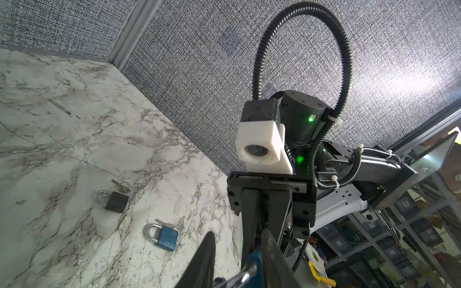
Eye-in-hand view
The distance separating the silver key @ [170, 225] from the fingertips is 31.1 cm.
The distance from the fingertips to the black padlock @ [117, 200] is 29.7 cm.
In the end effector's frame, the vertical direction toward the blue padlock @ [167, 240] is down.
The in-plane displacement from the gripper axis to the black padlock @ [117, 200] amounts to 21.6 cm left and 12.4 cm down.
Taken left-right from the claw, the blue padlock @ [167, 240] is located 13.4 cm left.
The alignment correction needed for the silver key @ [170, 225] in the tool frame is 14.2 cm left and 20.9 cm down.
